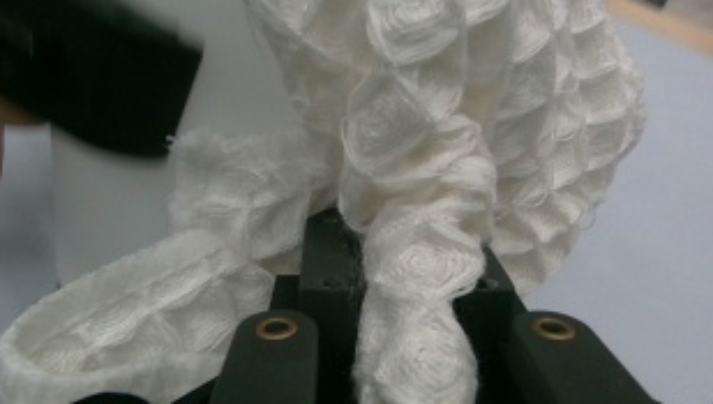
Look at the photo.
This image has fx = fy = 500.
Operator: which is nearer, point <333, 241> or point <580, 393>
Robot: Point <580, 393>
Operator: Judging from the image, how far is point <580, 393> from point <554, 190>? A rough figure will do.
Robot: 3 inches
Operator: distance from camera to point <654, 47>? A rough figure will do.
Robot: 15 inches
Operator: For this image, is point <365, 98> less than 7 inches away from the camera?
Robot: Yep
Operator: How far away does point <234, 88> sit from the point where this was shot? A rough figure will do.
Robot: 4 inches
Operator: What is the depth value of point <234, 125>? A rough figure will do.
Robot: 4 inches
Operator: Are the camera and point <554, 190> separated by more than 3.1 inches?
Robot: Yep
